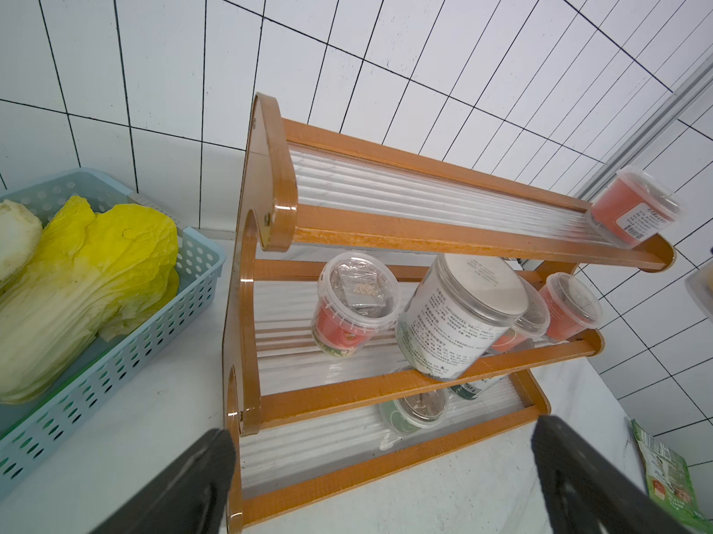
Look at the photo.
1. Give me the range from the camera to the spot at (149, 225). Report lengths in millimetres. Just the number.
349
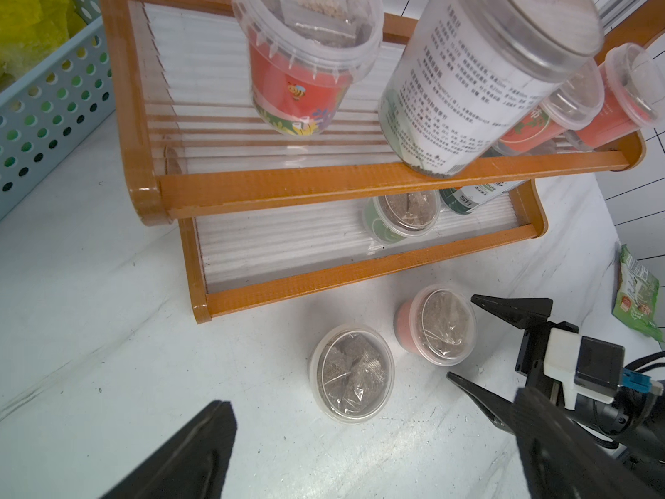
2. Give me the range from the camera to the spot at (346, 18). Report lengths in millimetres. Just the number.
135
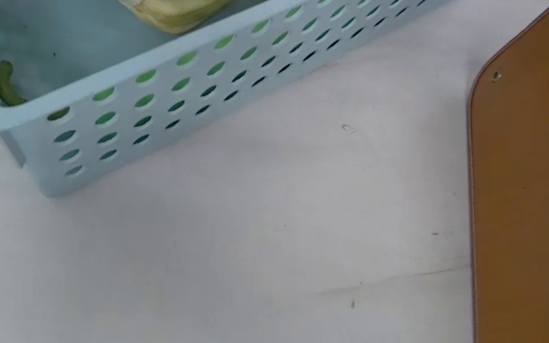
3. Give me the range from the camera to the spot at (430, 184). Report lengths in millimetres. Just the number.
231
